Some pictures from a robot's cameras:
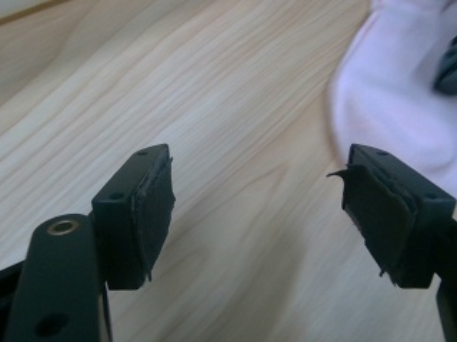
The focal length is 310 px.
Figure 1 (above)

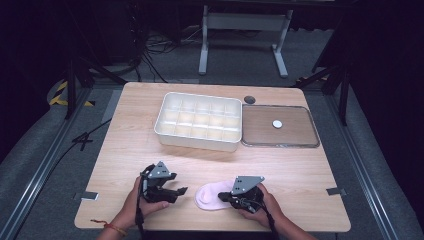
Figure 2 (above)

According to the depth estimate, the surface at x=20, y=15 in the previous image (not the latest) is 6.0 inches from the camera.
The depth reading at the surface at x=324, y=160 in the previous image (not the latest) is 5.5 inches.
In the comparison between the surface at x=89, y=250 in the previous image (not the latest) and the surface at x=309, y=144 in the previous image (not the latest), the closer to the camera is the surface at x=89, y=250 in the previous image (not the latest).
